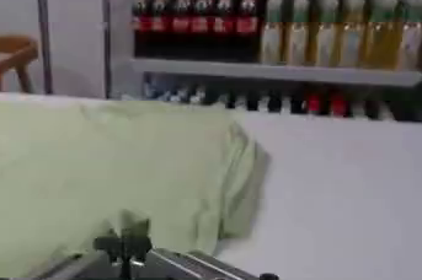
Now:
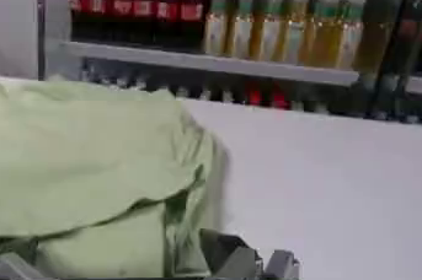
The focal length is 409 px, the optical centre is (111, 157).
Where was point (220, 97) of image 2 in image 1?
[279, 103]
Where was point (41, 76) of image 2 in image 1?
[107, 92]
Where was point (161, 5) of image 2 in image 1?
[217, 20]
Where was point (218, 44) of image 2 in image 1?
[274, 53]
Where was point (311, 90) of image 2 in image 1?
[373, 91]
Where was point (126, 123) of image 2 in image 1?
[185, 135]
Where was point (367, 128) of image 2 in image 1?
[402, 130]
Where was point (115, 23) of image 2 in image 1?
[174, 40]
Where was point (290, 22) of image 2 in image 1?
[347, 28]
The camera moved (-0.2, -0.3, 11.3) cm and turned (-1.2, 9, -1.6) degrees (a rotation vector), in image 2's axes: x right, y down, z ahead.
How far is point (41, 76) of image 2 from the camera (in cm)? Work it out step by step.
In image 1: (107, 92)
Lens distortion: small
Without the rotation = (107, 92) rotated by (1.2, -9, 1.6) degrees = (44, 81)
Parallax in y = 81 - 76 = 5 px, too small to triangulate
Depth ≈ 126.8 cm
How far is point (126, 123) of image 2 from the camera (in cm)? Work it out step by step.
In image 1: (185, 135)
Lens distortion: small
Without the rotation = (185, 135) rotated by (1.2, -9, 1.6) degrees = (121, 128)
Parallax in x = 121 - 126 = -5 px, too small to triangulate
Depth ≈ 43.9 cm
